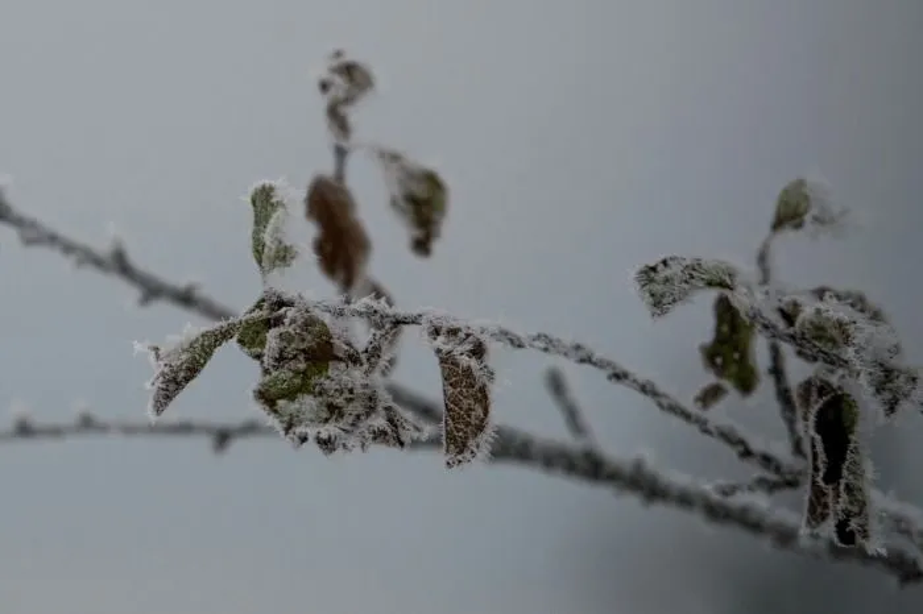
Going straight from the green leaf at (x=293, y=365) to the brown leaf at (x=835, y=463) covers 4.5 inches.
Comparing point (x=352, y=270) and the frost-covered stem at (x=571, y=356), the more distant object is point (x=352, y=270).
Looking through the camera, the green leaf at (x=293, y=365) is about 10.8 inches away.
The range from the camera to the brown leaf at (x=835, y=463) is 11.8 inches.
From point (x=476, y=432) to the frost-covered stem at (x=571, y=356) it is 1.0 inches.
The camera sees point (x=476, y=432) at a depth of 10.9 inches.
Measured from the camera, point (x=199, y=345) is 10.9 inches away.
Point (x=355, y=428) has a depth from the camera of 10.9 inches.
